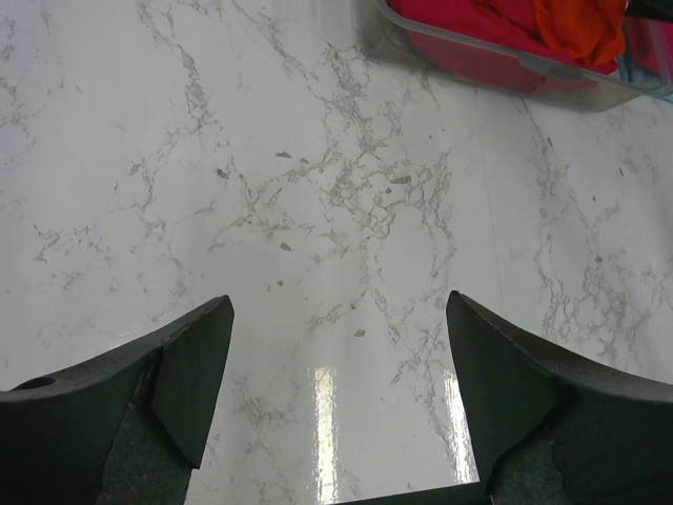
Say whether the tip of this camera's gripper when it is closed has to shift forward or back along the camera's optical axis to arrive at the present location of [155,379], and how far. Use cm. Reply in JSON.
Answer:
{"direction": "back", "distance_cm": 6.1}

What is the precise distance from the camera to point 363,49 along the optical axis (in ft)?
1.518

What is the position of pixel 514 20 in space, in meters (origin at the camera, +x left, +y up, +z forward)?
(-0.205, 0.277, 0.483)

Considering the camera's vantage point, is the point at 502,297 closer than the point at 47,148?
No

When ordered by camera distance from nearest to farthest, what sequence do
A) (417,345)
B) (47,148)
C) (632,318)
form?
(47,148) < (417,345) < (632,318)

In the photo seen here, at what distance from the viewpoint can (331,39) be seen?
451 millimetres

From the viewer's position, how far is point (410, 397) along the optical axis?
15.04 inches

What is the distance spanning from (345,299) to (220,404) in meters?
0.139

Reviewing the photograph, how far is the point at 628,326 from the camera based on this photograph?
501 millimetres

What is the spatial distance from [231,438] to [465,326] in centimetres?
26.2

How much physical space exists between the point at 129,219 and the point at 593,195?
0.546 metres

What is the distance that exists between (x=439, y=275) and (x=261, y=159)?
0.693 ft

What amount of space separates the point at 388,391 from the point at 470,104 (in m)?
0.351

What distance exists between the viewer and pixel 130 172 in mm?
345

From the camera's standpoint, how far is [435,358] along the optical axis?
15.78 inches

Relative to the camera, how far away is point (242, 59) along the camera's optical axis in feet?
1.334

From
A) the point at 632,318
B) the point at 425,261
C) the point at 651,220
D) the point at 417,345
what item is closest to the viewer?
the point at 417,345

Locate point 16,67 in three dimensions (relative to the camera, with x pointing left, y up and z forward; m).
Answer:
(0.267, 0.152, 0.334)

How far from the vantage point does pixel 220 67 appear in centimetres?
39.6

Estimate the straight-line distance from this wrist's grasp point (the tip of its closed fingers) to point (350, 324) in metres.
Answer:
0.235

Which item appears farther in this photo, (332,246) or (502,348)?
(332,246)

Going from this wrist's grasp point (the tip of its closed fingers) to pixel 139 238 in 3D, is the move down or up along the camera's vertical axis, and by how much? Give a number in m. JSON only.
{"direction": "up", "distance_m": 0.031}

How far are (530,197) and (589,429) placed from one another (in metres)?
0.482

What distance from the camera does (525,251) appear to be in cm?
47.2

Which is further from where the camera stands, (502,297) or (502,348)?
(502,297)

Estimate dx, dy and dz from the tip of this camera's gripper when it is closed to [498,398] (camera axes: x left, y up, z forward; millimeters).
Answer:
(-40, -17, -49)

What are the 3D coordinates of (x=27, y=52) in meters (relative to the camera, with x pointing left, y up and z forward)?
(0.262, 0.168, 0.339)
